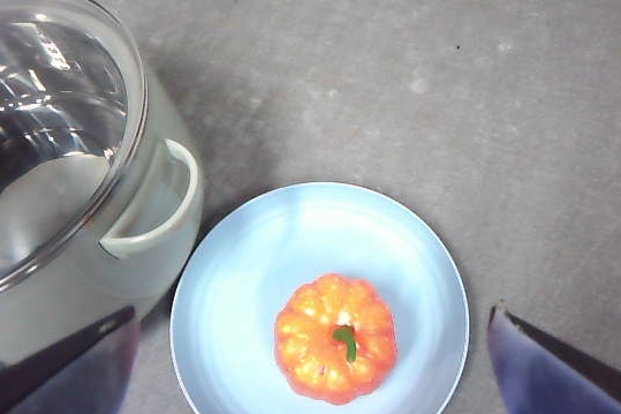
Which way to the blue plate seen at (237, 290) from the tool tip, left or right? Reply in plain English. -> To reach the blue plate seen at (237, 290), the hand has to go left.
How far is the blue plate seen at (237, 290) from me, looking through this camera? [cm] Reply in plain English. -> From where the picture was taken, the blue plate seen at (237, 290) is about 39 cm away.
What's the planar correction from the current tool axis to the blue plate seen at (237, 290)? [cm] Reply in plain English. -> In the gripper frame, pointing the fingers straight at the blue plate seen at (237, 290) calls for a shift of 6 cm to the left and 12 cm down.
